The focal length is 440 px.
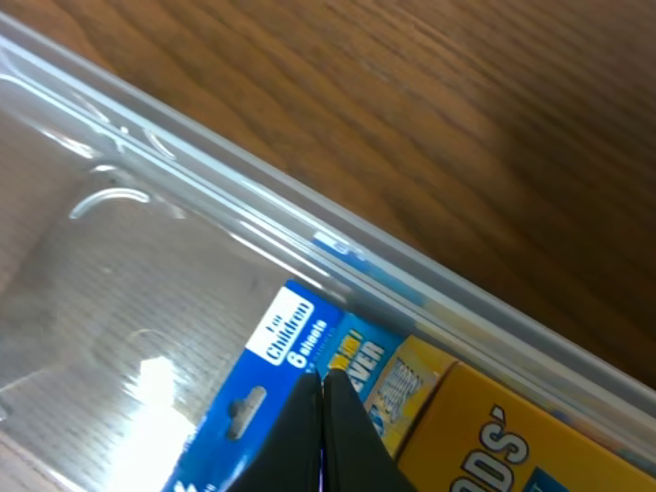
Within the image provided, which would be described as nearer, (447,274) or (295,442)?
(295,442)

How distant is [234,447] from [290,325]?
0.047 metres

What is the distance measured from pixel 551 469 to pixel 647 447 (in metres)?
0.072

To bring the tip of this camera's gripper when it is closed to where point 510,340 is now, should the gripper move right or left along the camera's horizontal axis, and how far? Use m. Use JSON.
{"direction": "right", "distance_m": 0.071}

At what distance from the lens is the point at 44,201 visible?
0.178m

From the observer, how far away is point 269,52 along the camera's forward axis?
0.611 feet

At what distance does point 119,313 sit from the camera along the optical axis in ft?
0.563

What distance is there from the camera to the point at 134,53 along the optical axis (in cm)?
18.6

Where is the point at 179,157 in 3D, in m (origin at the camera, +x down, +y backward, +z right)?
(-0.036, -0.179, -0.060)

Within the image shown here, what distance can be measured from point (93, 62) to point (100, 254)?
0.273ft

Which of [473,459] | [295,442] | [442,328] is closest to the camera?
[295,442]

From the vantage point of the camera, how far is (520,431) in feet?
0.406

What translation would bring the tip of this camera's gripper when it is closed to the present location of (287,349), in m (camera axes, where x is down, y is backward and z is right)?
(0.003, -0.066, -0.013)

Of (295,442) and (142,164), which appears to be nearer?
(295,442)

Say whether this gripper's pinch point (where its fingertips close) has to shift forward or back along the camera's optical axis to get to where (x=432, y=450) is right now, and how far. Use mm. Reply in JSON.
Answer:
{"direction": "forward", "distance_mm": 29}

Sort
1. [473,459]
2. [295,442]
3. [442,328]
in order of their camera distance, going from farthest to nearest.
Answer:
[442,328]
[473,459]
[295,442]

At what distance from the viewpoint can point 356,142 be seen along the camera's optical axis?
0.595 feet

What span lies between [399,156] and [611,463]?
0.404 ft

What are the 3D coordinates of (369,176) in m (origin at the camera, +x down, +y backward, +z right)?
(-0.028, -0.180, 0.017)

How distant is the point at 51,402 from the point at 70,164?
0.094m

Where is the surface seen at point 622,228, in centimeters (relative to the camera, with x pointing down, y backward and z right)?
(-0.7, -17.7, 11.7)

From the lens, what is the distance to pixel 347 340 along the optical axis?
15.0cm

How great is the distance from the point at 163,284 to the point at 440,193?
4.56 inches

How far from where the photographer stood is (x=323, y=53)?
0.186 meters

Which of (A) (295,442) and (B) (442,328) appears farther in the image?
(B) (442,328)

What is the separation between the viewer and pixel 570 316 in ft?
0.566

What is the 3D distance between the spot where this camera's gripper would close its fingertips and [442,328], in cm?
8.8
